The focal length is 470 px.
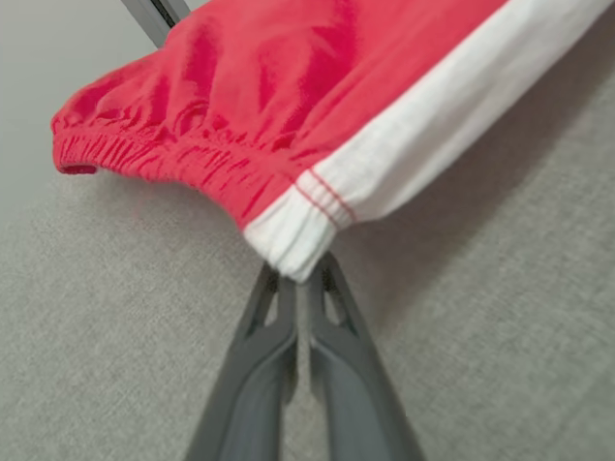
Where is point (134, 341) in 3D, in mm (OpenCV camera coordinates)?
(-62, 40, 170)

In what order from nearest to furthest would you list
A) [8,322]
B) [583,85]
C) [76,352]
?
[583,85] → [76,352] → [8,322]

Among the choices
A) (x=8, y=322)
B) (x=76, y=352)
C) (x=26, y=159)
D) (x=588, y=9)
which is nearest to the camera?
(x=588, y=9)

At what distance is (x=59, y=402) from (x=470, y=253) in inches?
5.88

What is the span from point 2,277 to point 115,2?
0.43 m

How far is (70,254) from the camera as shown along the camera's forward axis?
22.4 centimetres

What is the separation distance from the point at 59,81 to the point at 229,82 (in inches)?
19.11

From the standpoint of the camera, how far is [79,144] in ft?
0.67

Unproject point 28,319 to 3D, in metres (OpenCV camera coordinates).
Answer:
(-0.122, 0.039, 0.208)

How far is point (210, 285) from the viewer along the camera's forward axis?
0.559 ft

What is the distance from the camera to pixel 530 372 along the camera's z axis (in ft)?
0.37

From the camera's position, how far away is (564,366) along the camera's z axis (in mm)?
112

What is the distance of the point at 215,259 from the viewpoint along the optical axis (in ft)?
0.58

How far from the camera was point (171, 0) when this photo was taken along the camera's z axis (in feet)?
1.93

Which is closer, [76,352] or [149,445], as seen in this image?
[149,445]

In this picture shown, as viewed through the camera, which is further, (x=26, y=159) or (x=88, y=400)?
(x=26, y=159)

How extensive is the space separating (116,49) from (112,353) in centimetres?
50.9

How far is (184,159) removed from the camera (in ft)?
0.50

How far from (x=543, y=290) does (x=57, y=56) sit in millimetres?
581

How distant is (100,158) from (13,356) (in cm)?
9.1

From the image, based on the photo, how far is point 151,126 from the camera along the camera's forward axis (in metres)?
0.19

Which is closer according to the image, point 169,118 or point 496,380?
point 496,380

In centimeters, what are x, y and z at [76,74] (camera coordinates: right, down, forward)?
(-27.1, -18.4, 55.8)
